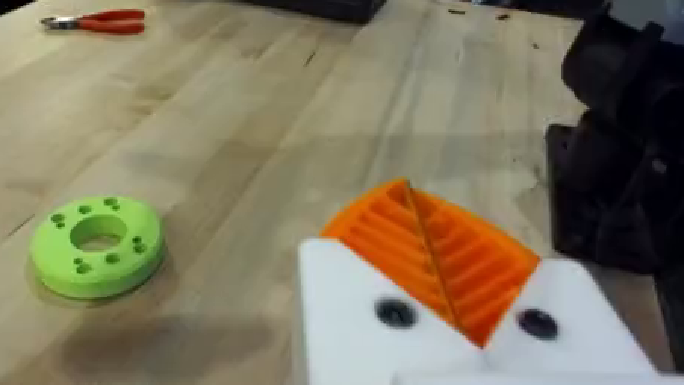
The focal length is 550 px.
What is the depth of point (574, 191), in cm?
46.2
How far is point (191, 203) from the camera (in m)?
0.445
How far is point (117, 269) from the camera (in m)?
0.356
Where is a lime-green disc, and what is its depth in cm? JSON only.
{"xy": [97, 240], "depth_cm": 39.8}
